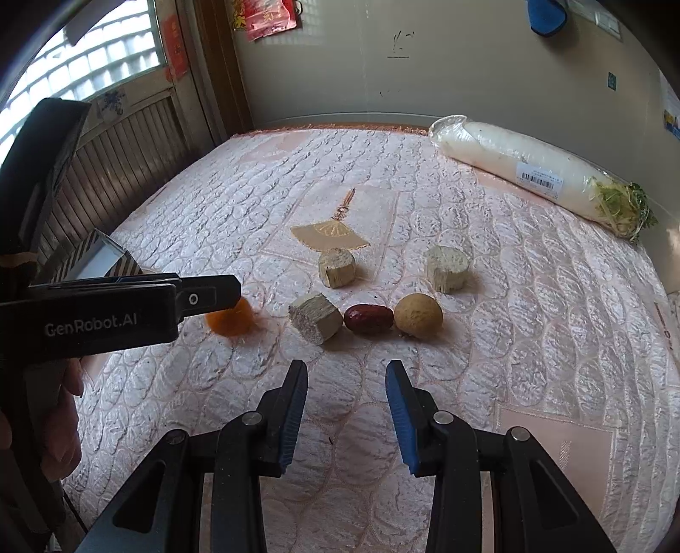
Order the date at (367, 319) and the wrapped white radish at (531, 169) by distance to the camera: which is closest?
The date.
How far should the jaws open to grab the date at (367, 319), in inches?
0.7 in.
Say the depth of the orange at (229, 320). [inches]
6.2 in.
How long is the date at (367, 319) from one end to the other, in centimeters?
3.0 cm.
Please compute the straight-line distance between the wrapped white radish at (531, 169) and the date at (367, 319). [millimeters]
270 mm.
